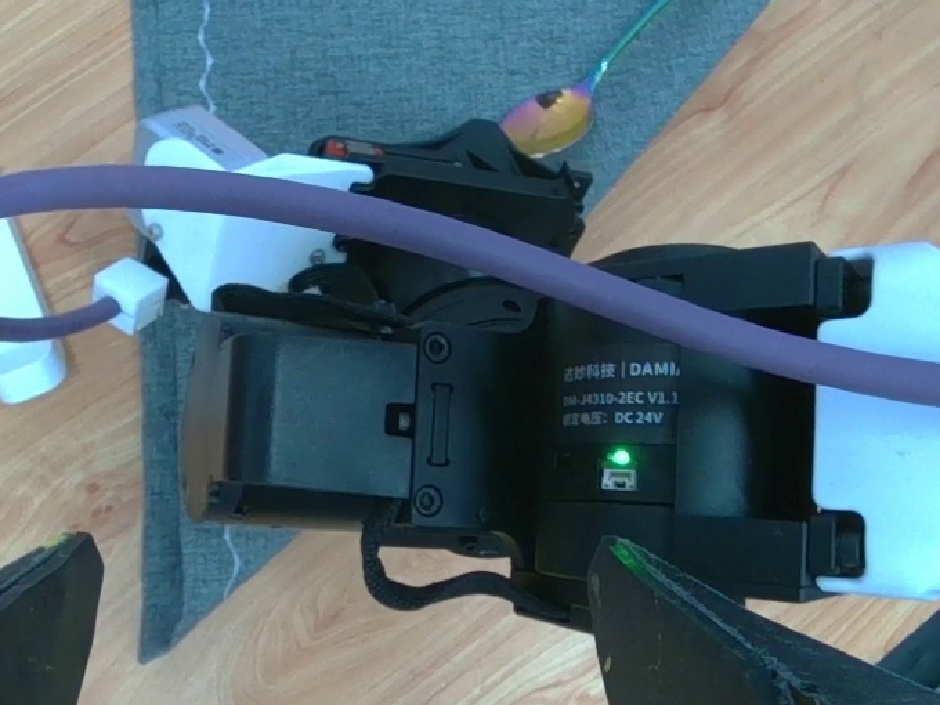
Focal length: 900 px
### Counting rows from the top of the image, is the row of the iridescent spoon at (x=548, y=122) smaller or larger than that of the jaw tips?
Smaller

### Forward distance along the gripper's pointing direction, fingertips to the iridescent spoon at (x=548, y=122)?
27.4 cm

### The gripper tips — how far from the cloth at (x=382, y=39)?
32.8 cm

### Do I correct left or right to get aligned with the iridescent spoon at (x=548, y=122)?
Right

